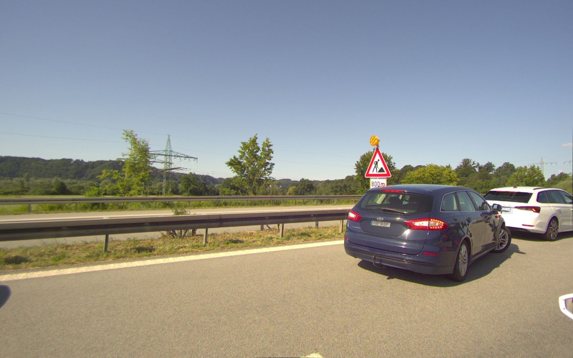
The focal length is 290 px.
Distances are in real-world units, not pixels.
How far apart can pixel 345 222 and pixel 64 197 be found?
17.1 m

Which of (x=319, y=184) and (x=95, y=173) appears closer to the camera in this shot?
(x=95, y=173)

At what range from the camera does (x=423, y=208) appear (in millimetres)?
4211

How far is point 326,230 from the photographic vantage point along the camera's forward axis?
27.3ft

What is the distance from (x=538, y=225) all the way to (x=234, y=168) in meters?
22.6

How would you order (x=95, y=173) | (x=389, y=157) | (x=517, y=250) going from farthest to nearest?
(x=389, y=157) > (x=95, y=173) > (x=517, y=250)

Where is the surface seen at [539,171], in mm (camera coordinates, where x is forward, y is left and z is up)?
(59065, -50314, 1825)

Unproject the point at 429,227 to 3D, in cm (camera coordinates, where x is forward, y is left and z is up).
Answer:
(416, -199, -62)

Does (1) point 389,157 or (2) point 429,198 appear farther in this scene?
(1) point 389,157

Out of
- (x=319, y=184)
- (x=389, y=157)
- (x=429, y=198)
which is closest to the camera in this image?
(x=429, y=198)

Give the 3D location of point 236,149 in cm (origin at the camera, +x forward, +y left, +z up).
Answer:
(2828, 500, 298)

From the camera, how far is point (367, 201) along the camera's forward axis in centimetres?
478

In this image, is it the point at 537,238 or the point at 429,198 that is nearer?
the point at 429,198

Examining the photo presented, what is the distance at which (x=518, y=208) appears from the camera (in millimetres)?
8076

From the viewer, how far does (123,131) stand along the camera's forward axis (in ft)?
70.4

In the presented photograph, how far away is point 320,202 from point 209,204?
29.2 ft

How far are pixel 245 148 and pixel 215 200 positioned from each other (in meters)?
8.72

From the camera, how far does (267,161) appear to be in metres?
29.1

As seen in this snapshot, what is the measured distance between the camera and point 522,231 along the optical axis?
9.16 metres

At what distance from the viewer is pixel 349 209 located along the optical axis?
5025 mm

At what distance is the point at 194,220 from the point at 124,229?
4.37 ft

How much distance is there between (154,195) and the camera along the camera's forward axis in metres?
18.0

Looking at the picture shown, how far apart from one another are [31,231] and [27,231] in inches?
1.7
